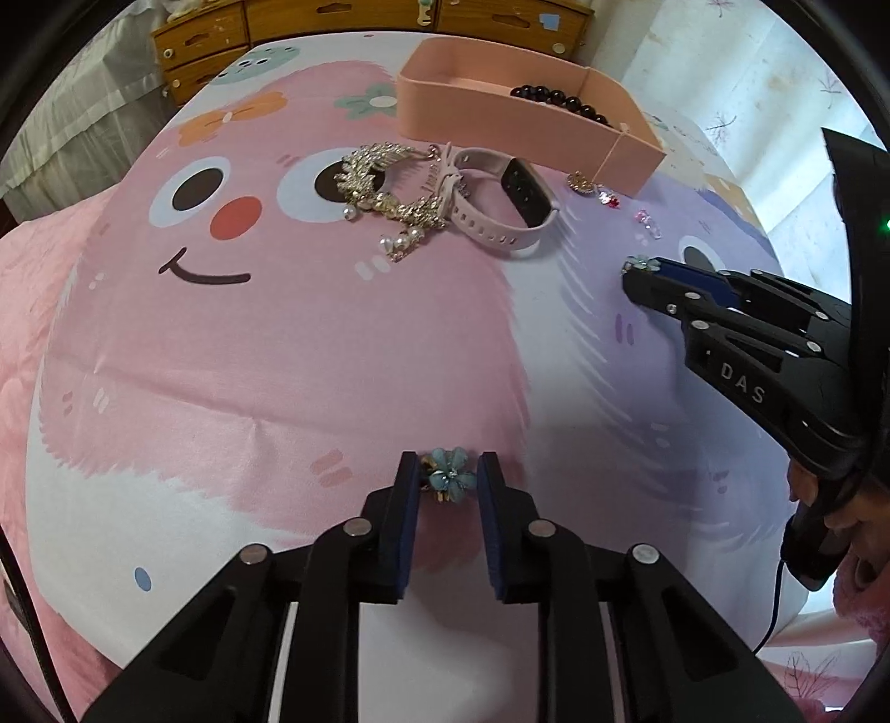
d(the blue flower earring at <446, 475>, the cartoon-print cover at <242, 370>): 9.9 centimetres
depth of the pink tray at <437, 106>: 15.9 centimetres
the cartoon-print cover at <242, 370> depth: 13.4 centimetres
